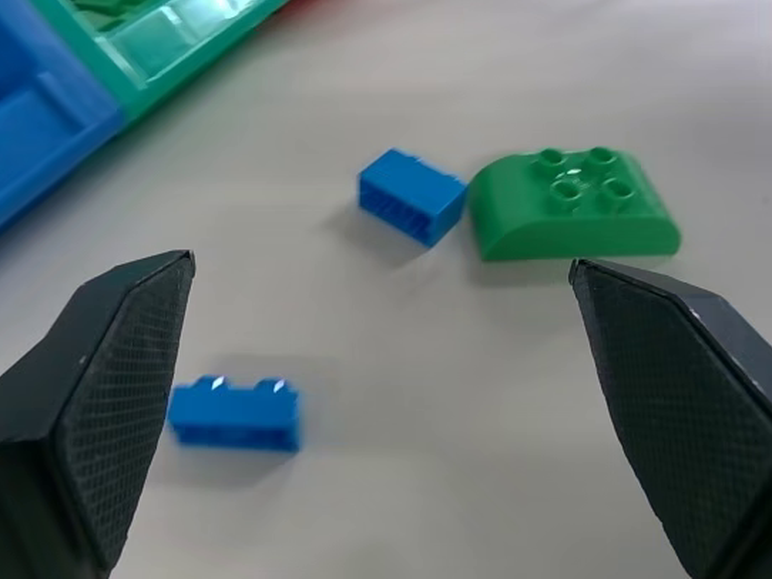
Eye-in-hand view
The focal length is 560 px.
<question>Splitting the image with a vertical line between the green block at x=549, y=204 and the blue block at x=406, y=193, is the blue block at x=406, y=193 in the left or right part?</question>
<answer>left</answer>
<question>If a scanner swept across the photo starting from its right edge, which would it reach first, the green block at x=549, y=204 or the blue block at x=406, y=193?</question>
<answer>the green block</answer>
